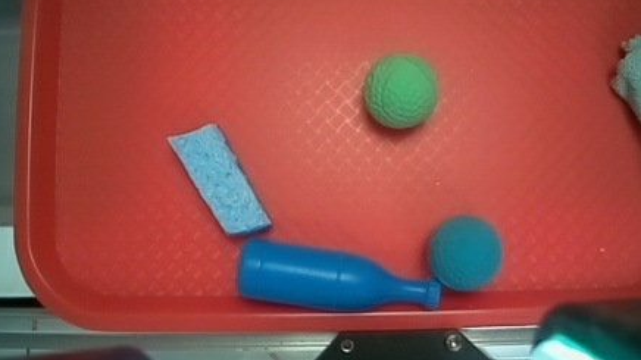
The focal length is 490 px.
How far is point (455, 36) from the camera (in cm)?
30.1
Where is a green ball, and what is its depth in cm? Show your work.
Pixel: (402, 91)
Opposite edges: (401, 55), (401, 128)
Span in the image = 128 - 55 = 73 px
True span ≈ 4.0 cm
Depth = focal length · true span / span in the image = 490 · 4.0 / 73 = 26.8 cm
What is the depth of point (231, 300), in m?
0.281
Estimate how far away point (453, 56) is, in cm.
30.0
